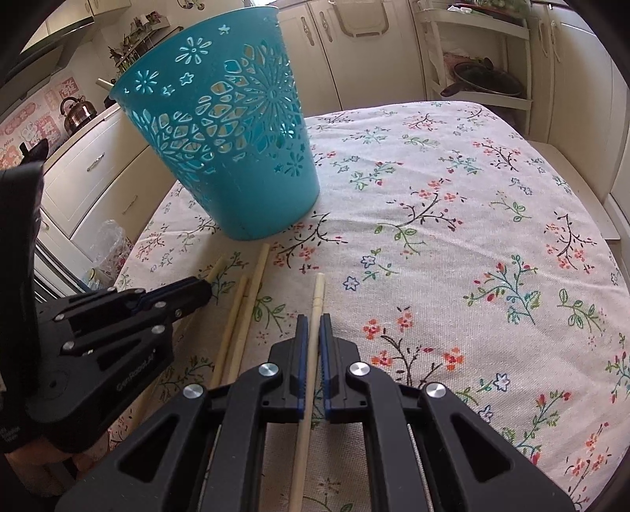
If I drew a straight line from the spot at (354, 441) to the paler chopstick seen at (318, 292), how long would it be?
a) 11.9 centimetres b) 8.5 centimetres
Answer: b)
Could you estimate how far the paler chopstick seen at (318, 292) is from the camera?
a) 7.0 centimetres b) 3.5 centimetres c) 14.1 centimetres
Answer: c)
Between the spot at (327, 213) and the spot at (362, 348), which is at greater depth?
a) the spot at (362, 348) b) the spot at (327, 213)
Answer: b)
